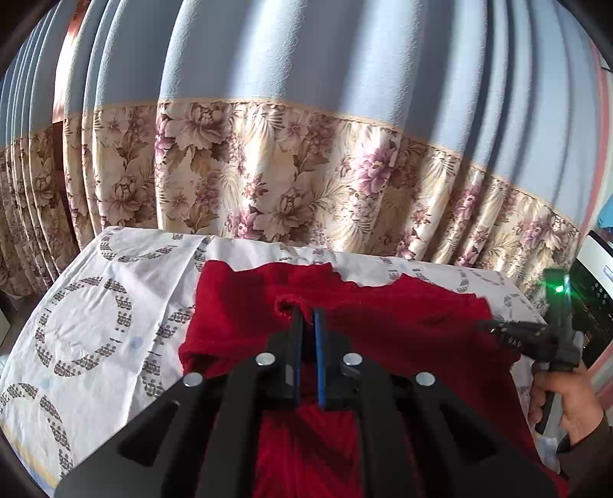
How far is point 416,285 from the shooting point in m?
0.35

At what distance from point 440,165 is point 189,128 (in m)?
0.59

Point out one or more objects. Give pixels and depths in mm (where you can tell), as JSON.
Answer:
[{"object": "floral curtain", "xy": [268, 172], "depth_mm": 460}, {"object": "red sweater", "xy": [383, 326]}, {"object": "white patterned sheet", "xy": [88, 318]}]

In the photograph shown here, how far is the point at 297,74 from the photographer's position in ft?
1.20

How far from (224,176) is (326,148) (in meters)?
0.26

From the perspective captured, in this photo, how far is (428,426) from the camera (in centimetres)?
4.5

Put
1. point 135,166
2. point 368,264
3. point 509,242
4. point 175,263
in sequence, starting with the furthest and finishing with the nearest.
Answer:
point 509,242, point 135,166, point 368,264, point 175,263

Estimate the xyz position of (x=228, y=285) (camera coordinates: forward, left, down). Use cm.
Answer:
(25.6, 9.0, 3.9)

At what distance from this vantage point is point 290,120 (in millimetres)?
421

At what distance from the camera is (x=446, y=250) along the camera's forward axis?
1.931ft

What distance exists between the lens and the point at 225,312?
0.22 meters

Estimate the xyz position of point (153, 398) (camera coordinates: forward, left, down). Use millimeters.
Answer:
(151, 142, 136)

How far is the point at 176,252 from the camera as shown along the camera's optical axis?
0.34 m

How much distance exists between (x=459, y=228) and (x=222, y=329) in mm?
620

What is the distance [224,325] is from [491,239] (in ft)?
2.71

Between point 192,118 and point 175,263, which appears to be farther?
point 192,118

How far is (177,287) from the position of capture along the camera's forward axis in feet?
0.91

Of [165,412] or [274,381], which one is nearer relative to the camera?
[165,412]
